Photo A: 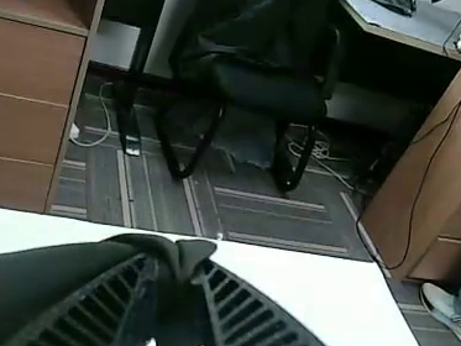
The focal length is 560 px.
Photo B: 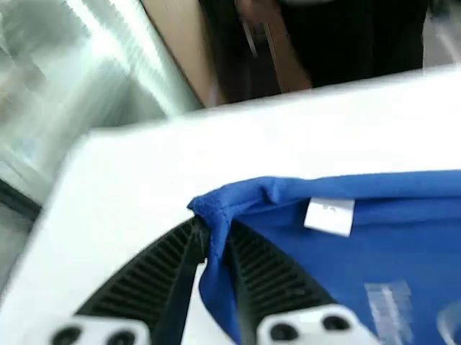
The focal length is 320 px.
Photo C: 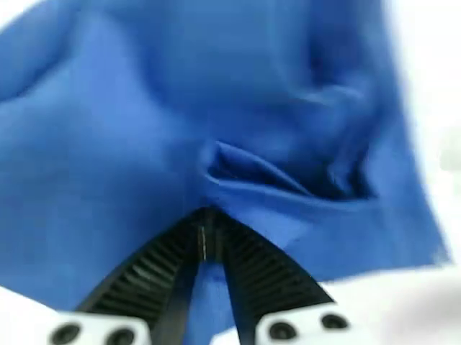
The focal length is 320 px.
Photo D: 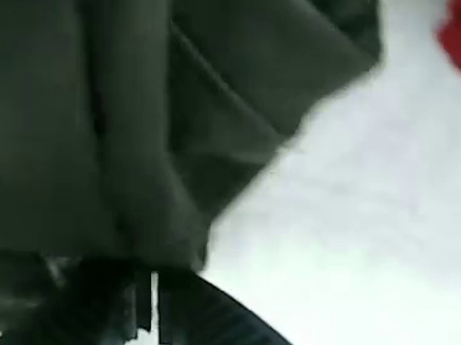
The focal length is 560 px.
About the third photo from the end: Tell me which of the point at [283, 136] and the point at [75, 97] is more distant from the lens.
the point at [75, 97]

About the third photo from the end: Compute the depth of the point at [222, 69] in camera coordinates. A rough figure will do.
1.9m

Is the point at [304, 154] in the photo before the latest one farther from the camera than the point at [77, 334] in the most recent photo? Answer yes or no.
yes

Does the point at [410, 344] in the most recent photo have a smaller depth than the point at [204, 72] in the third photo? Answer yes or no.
no

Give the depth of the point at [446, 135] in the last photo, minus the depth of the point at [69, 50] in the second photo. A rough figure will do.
-0.7m

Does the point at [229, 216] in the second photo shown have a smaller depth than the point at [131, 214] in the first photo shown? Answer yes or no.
yes

